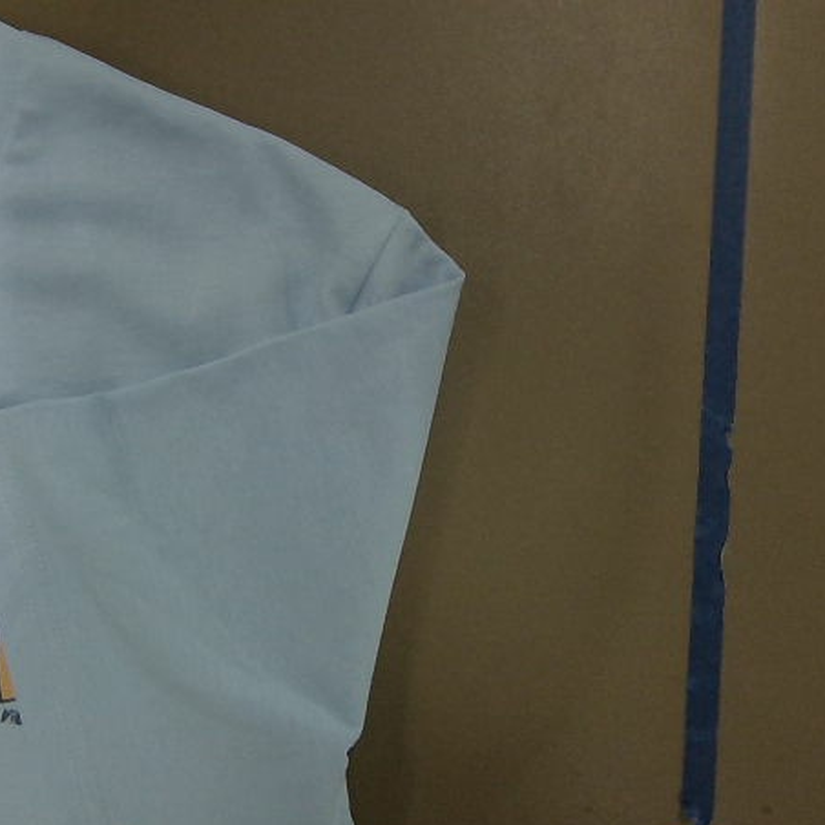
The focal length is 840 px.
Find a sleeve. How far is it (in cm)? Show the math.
Pixel: (210, 511)
Endpoints: (27, 402), (413, 491)
Apparent span = √((413 − 27)² + (491 − 402)²) = 396 px
Real span ≈ 13.7 cm
Depth = focal length × real span ÷ apparent span = 840 × 13.7 ÷ 396 = 29.1 cm
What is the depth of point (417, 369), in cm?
27.8
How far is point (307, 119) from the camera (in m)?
0.286
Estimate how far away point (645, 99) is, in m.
0.272
